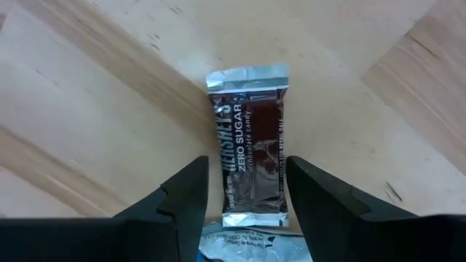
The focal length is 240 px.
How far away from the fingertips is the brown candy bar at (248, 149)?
approx. 15 millimetres
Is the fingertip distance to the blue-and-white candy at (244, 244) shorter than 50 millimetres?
yes
